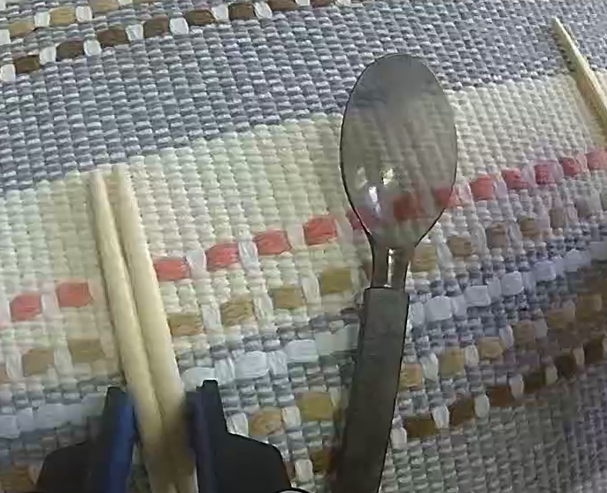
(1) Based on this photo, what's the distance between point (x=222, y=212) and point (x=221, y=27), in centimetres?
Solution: 5.6 cm
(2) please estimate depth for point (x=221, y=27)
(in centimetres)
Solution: 14.8 cm
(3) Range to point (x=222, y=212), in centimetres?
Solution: 13.6 cm
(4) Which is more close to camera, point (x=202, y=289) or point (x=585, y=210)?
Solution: point (x=202, y=289)
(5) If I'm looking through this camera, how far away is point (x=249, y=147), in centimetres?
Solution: 14.1 cm
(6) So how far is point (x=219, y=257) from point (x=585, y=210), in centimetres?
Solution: 11.8 cm
